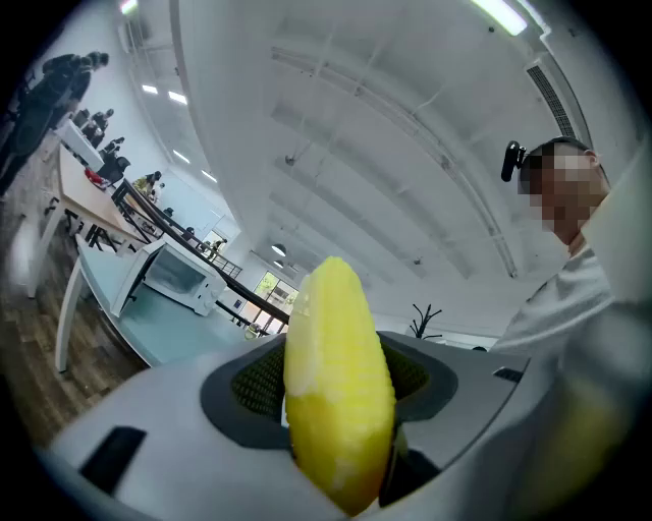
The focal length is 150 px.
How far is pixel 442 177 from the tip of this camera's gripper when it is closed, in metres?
2.717

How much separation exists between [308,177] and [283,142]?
0.962 metres

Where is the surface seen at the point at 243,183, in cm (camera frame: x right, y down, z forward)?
(-196.2, -179.8, 314.6)

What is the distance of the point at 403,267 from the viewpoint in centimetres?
432.3

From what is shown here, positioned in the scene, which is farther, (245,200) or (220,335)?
(245,200)

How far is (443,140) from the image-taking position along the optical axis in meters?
1.291

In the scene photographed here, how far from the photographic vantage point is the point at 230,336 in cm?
77.8

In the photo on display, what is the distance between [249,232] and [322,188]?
3562 millimetres

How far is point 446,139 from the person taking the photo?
4.154 ft

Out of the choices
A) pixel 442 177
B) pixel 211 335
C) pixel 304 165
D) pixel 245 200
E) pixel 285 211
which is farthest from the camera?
pixel 285 211

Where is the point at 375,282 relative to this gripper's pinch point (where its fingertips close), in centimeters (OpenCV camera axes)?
(187.2, 83.2, 576.0)

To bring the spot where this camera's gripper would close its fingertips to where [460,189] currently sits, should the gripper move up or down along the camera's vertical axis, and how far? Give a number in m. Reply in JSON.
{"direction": "up", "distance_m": 1.034}

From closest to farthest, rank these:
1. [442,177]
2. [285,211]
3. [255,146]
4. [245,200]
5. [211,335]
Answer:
[211,335], [442,177], [255,146], [245,200], [285,211]

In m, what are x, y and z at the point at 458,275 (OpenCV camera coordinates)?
(3.331, 0.390, 3.207)

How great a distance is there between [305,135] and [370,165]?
1.241 m

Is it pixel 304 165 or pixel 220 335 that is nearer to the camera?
pixel 220 335

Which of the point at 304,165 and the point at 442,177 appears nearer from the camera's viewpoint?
the point at 442,177

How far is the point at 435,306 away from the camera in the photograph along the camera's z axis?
13.484ft

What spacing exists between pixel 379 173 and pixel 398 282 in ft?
12.894

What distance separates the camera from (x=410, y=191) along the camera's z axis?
238.7 cm

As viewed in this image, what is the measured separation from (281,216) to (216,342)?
4.968 metres

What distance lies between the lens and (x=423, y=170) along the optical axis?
192.1cm

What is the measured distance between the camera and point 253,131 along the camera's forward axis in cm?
211.2

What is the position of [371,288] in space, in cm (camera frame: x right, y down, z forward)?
(183.8, 120.4, 627.5)

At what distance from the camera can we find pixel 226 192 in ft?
9.597

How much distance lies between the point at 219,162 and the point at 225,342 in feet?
9.499

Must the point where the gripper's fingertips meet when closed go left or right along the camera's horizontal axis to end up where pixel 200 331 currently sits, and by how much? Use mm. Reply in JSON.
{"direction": "left", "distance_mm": 630}
